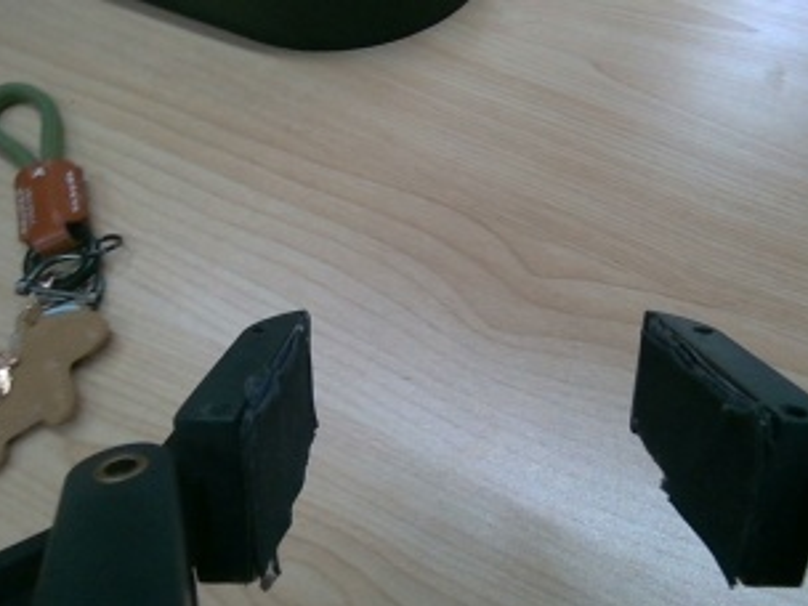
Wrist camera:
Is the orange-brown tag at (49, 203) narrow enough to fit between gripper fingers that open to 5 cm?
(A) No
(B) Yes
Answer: (B)
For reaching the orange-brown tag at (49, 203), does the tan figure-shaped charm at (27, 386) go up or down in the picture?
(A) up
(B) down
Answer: (A)
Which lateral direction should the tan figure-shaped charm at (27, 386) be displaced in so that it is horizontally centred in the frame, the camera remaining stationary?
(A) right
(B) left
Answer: (A)
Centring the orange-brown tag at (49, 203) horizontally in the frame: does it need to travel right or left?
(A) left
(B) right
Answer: (B)
